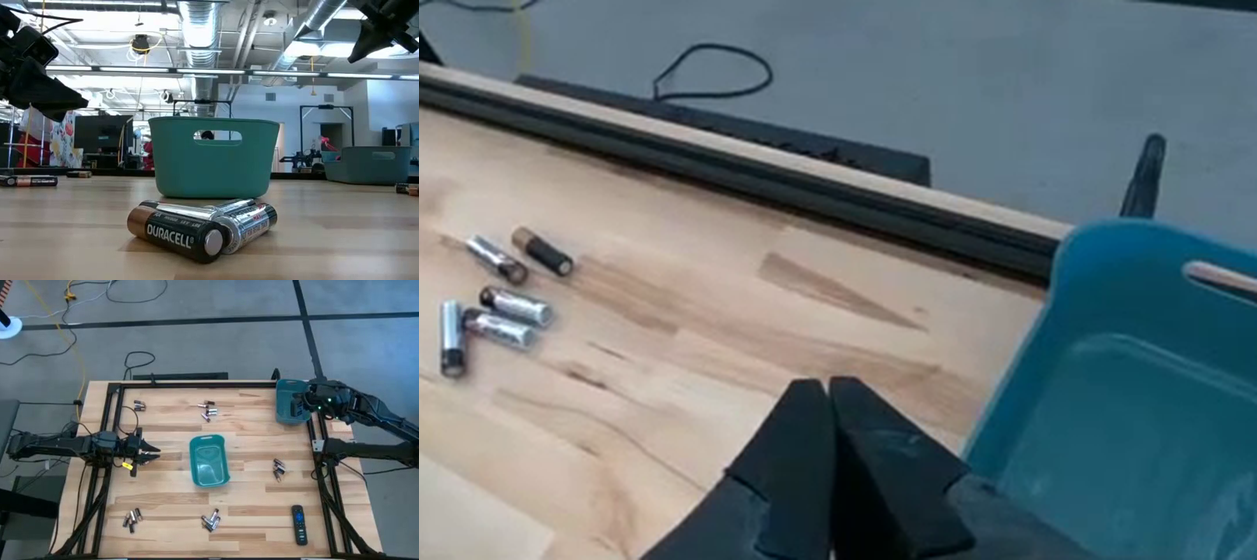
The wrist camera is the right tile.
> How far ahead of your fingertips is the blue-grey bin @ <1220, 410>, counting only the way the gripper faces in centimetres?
The blue-grey bin @ <1220, 410>: 21.2 centimeters.
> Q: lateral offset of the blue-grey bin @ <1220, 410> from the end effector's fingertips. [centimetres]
Around 21.4 centimeters right.
